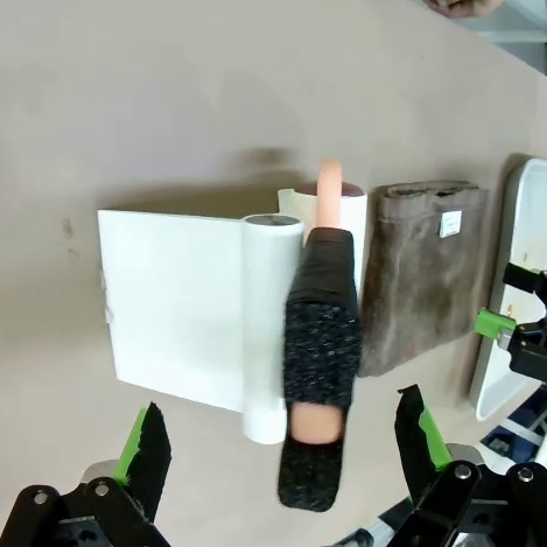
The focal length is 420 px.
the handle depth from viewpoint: 10.7 cm
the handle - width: 2.0 cm
